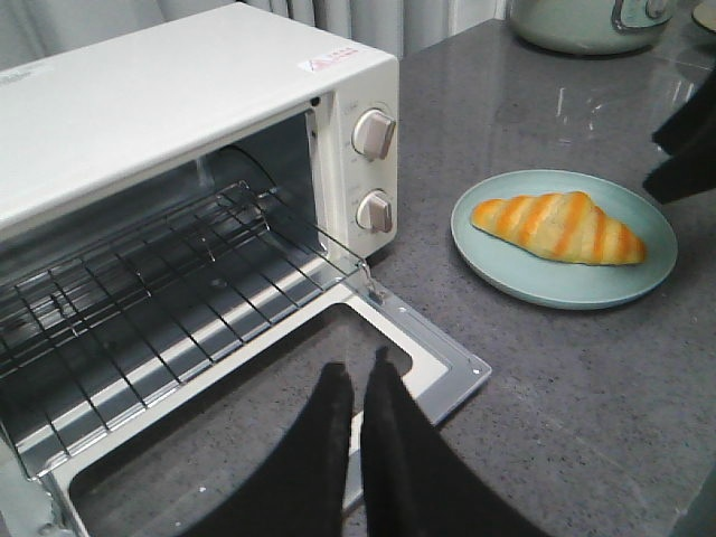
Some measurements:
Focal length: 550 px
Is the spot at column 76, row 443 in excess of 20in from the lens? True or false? False
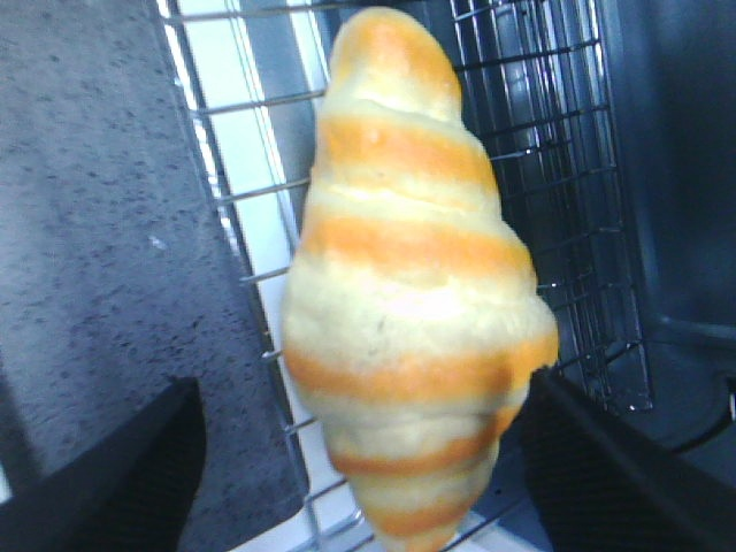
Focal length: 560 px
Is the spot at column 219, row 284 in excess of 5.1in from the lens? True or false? True
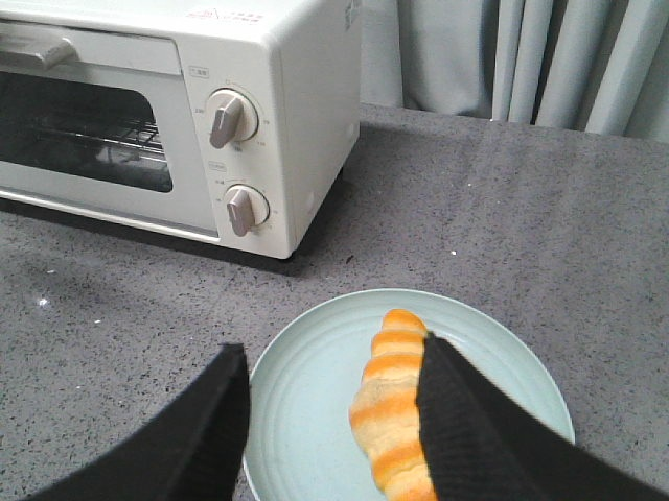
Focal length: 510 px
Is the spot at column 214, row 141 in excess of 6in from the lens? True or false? True
